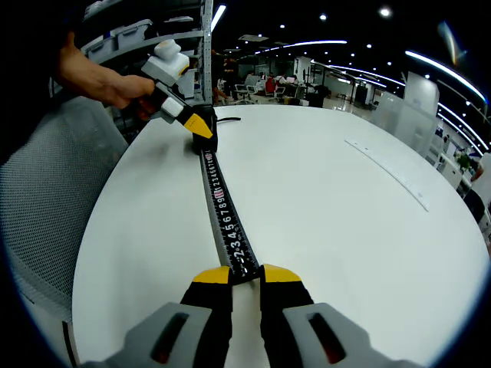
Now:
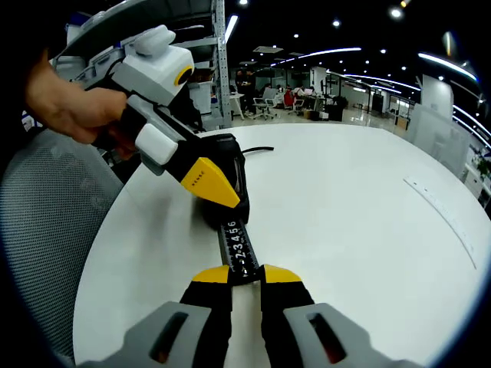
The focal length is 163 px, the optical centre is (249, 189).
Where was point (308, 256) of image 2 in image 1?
[249, 164]
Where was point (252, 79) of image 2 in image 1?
[235, 66]
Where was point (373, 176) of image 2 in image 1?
[314, 136]
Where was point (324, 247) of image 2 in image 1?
[260, 162]
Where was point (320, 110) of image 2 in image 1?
[301, 97]
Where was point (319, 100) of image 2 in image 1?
[300, 88]
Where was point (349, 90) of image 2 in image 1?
[333, 80]
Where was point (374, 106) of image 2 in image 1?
[357, 97]
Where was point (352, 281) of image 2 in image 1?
[276, 177]
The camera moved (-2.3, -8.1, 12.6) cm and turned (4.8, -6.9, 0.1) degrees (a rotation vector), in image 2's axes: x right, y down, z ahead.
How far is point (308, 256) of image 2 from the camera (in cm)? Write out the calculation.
In image 1: (249, 164)
Lens distortion: too large to triangulate
Depth ≈ 13.6 cm
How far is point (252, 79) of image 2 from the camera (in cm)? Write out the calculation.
In image 1: (235, 66)
Lens distortion: too large to triangulate
Depth ≈ 428.4 cm
